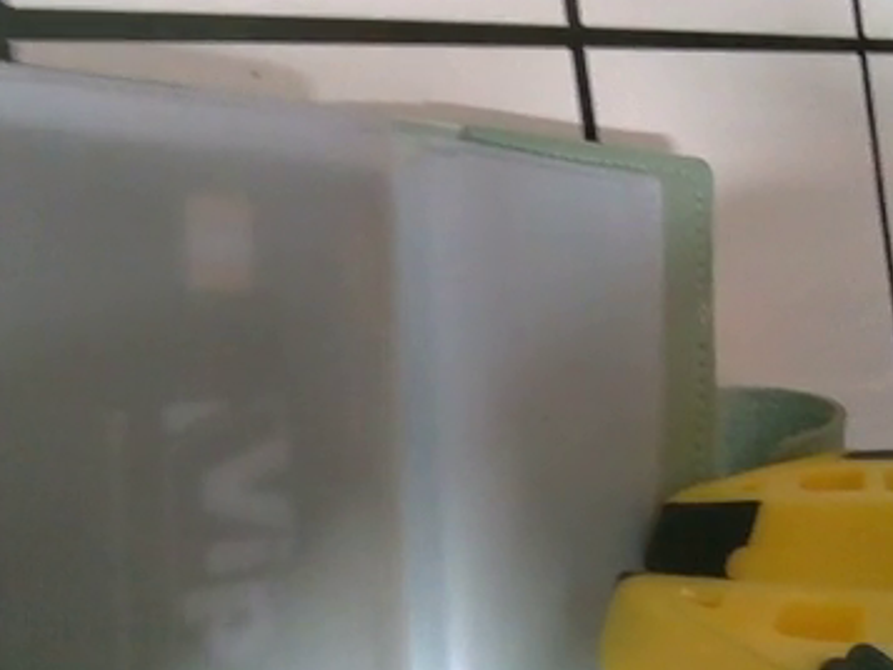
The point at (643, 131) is 0.0 cm above the work surface.
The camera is 11.4 cm above the work surface.
